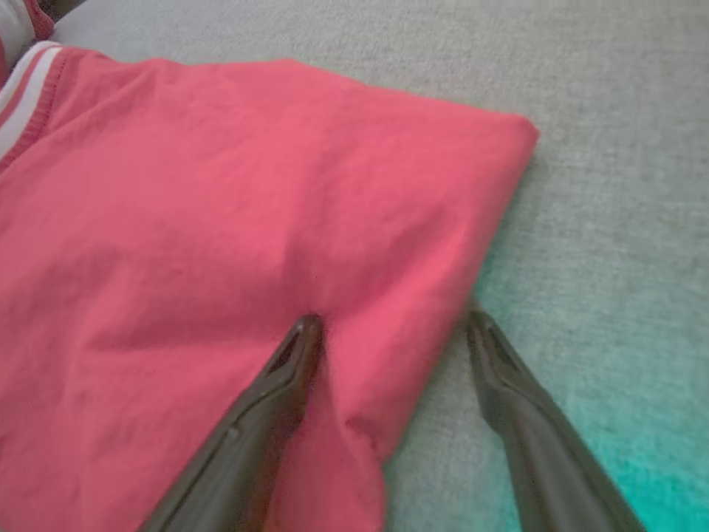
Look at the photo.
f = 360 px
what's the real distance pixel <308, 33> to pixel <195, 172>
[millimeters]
101 millimeters
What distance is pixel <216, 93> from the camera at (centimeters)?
13.6 centimeters.
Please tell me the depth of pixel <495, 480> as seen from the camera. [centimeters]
That's 7.4 centimeters.
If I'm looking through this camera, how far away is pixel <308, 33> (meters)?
Roughly 0.176 meters from the viewpoint.
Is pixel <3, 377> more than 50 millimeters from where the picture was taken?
Yes.
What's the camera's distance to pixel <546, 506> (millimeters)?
Roughly 54 millimeters from the viewpoint.
